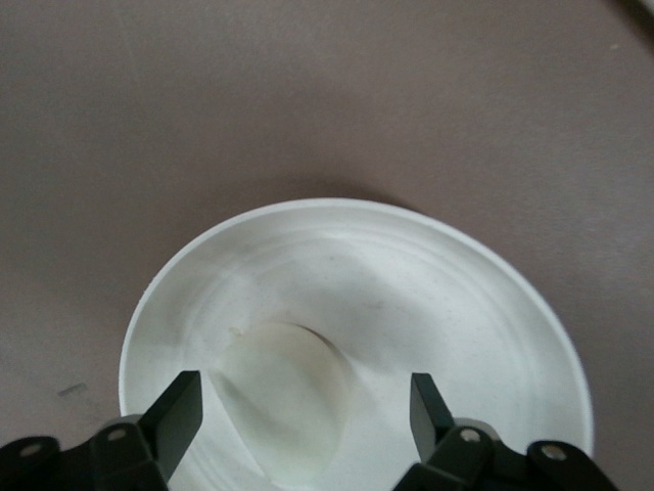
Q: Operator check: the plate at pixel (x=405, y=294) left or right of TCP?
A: right
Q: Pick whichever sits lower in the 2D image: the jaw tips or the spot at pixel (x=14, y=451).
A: the spot at pixel (x=14, y=451)
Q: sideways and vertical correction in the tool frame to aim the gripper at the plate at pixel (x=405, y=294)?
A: right: 42mm, up: 43mm
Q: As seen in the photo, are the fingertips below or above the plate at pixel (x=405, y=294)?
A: below
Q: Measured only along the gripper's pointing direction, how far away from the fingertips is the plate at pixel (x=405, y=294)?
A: 7mm
